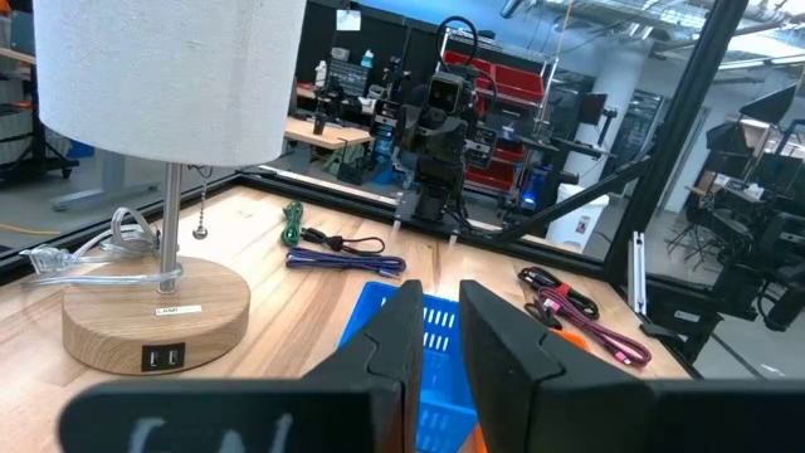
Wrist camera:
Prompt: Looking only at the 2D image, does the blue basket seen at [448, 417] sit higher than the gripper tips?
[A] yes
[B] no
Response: [B] no

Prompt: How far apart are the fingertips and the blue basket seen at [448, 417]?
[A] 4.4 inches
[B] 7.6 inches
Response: [B] 7.6 inches

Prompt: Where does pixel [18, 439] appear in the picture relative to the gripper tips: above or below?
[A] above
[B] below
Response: [B] below

